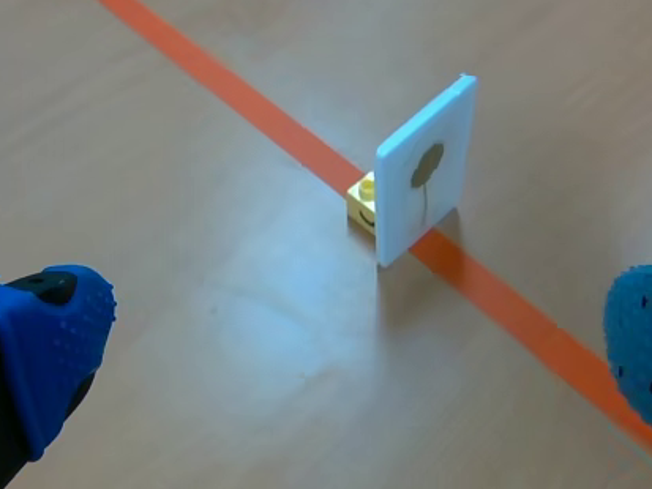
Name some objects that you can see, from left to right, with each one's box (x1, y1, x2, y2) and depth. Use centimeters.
yellow toy brick: [346, 172, 376, 235], 29.8 cm
white square tile: [374, 74, 477, 267], 26.5 cm

